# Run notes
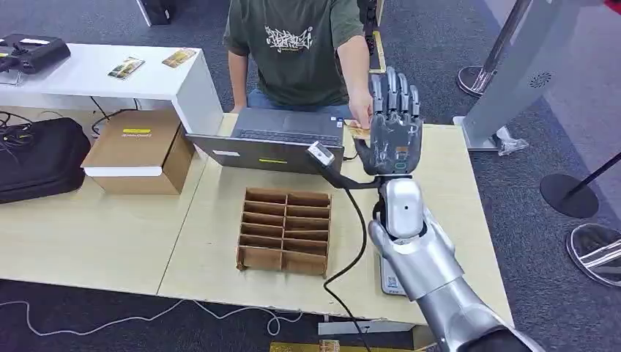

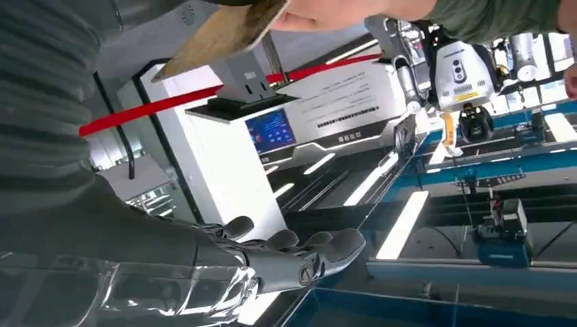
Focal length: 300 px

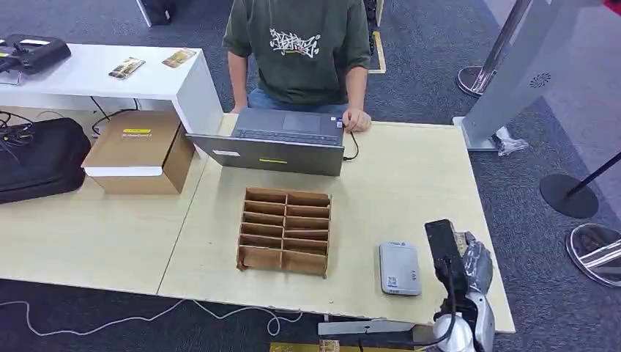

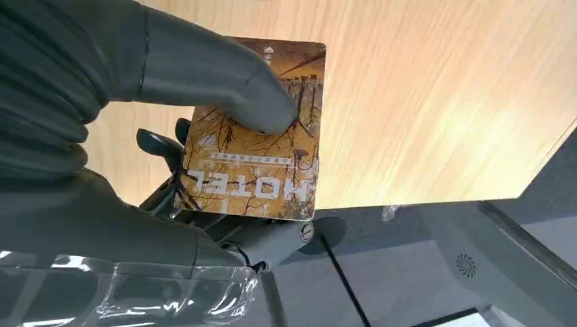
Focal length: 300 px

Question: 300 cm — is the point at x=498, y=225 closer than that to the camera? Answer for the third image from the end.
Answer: yes

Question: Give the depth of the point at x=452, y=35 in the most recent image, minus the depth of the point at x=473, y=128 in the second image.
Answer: -162 cm

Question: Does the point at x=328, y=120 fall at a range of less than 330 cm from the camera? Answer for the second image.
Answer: no

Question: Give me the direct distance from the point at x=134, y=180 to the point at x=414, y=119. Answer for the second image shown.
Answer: around 502 cm

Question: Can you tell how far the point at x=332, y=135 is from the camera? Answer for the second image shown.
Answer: around 725 cm

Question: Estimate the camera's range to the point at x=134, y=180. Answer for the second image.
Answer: around 138 cm

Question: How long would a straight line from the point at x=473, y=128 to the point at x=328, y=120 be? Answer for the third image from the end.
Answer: around 541 cm

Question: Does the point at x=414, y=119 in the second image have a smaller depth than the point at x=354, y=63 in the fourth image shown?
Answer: no

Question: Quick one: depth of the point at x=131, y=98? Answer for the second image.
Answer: around 343 cm

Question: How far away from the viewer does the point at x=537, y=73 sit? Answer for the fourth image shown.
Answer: around 31 cm

